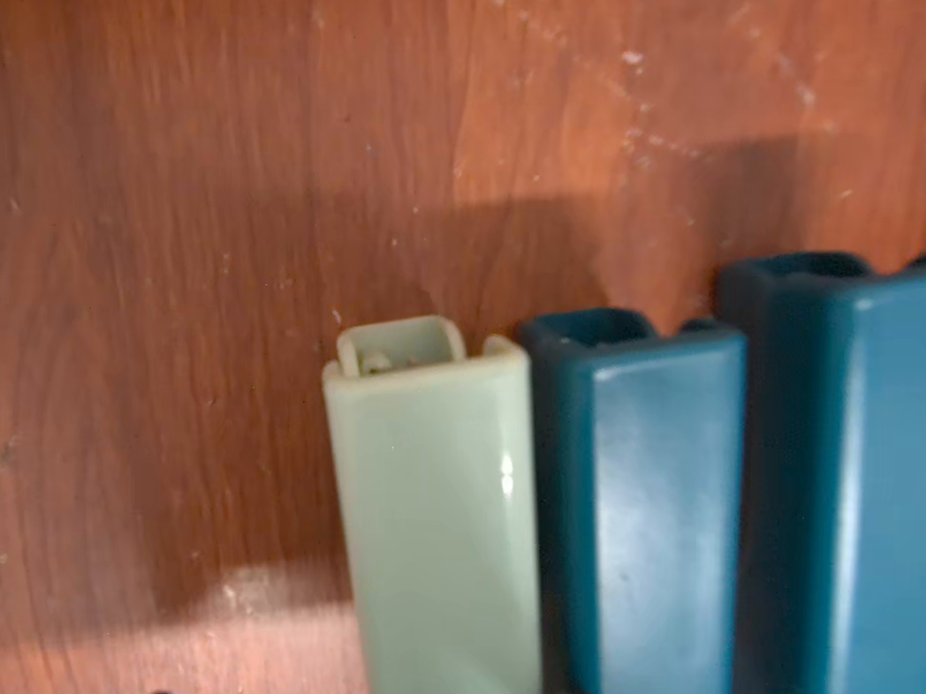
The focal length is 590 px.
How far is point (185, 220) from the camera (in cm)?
10.3
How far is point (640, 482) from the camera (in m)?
0.085
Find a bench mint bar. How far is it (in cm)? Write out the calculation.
Position in the image: (428, 540)
Edges: (355, 605), (538, 599)
Size in pixels = √((538 - 355)² + (605 - 599)²) = 183 px
True size ≈ 2.6 cm
Depth = focal length × true size / size in pixels = 590 × 2.6 / 183 = 8.4 cm
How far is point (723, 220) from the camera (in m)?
0.113
